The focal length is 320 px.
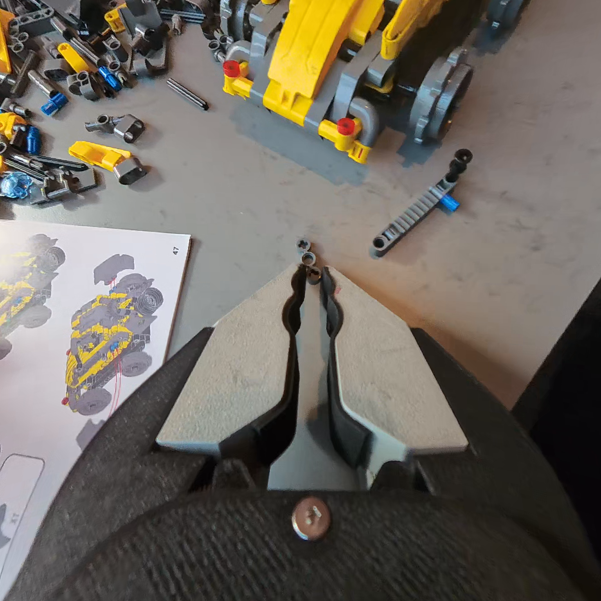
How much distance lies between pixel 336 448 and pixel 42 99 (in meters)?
0.265

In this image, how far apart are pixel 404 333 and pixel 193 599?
0.073 m

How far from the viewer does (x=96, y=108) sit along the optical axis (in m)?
0.197

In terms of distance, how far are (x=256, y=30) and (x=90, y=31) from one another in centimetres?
13.5

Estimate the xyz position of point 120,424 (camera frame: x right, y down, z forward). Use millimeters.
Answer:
(-38, 27, 70)

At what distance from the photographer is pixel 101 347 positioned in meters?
0.159

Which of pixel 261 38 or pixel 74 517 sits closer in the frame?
pixel 74 517

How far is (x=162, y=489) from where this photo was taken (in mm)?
59

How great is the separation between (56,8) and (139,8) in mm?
65

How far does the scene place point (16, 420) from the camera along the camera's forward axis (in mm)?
151

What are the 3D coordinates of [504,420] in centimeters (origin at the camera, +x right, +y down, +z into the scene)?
(4.5, 2.6, 6.7)

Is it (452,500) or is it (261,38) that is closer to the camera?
(452,500)

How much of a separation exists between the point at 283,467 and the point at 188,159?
0.167m

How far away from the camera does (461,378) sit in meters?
0.077

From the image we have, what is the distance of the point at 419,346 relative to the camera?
0.286ft

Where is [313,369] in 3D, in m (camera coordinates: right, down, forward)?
(0.007, 0.032, 0.145)

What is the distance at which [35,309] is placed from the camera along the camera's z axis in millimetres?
169

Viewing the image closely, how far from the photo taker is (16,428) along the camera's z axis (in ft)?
0.491

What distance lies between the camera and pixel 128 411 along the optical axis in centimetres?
7.3

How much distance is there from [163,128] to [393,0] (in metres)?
0.134
